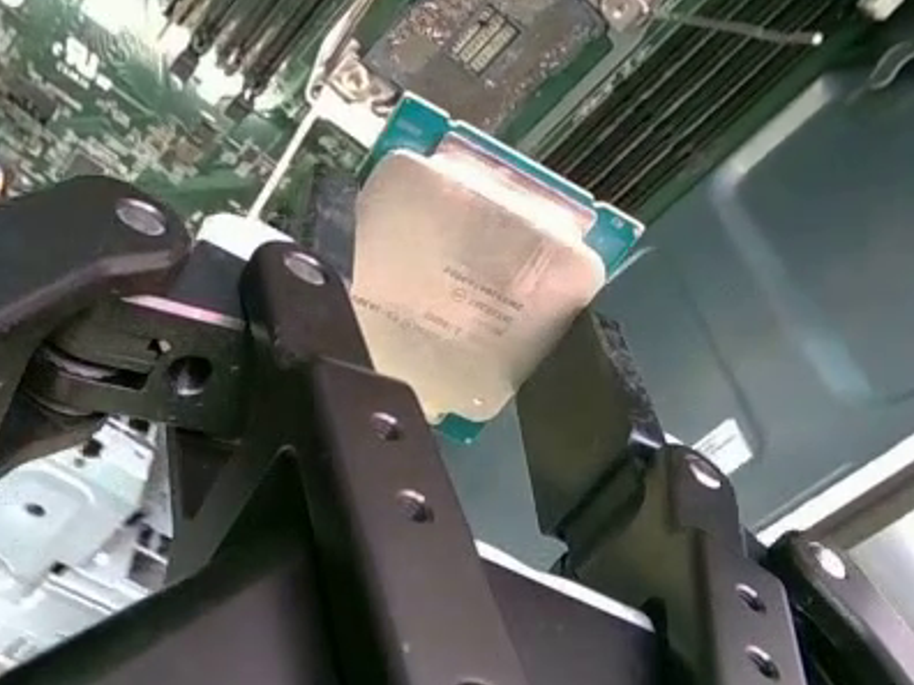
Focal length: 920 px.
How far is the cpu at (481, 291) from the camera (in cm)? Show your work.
Real span ≈ 4.0 cm
Edge pixels: (354, 217), (559, 337)
Span in the image = √((559 − 354)² + (337 − 217)²) = 238 px
Depth = focal length × real span / span in the image = 920 × 4.0 / 238 = 15.5 cm
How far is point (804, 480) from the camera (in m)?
0.21
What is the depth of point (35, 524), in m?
0.30
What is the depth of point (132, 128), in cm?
30.4
